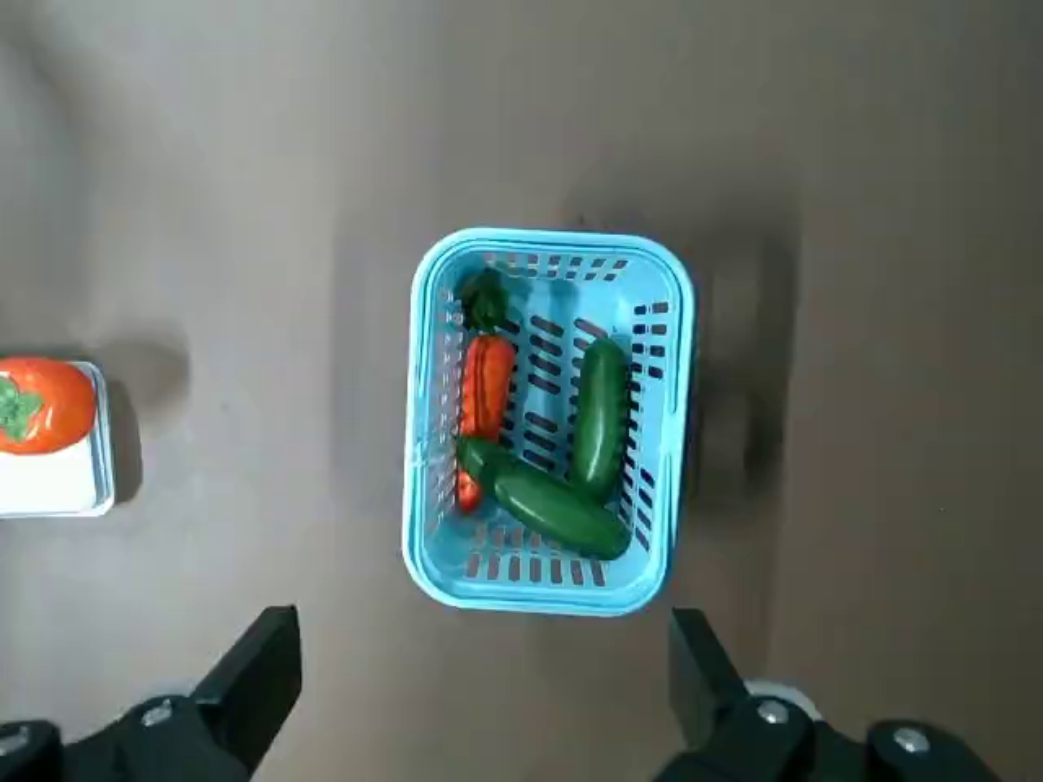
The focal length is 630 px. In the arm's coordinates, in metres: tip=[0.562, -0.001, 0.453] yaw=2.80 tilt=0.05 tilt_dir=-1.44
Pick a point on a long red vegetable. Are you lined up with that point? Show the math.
Long red vegetable: at (486, 383)
Spot straight below the gripper: (526, 415)
Gap right in the picture ≈ -0.034 m
Gap up in the picture ≈ 0.033 m
Picture right, in the arm's axes = (cos(yaw), sin(yaw)) = (cos(2.80), sin(2.80)) = (-0.942, 0.335)
Picture up, in the arm's axes = (-sin(yaw), cos(yaw)) = (-0.335, -0.942)
Move = gap right × picture right + gap up × picture up = -0.034 × (-0.942, 0.335) + 0.033 × (-0.335, -0.942) = (0.021, -0.042) m
New position = tip + move = (0.562, -0.001) + (0.021, -0.042) = (0.583, -0.043) m
Distance to move = √(0.021² + (-0.042)²) = 0.047 m
Lined up (within 0.02 m)? 0.047 ≥ 0.02, so no
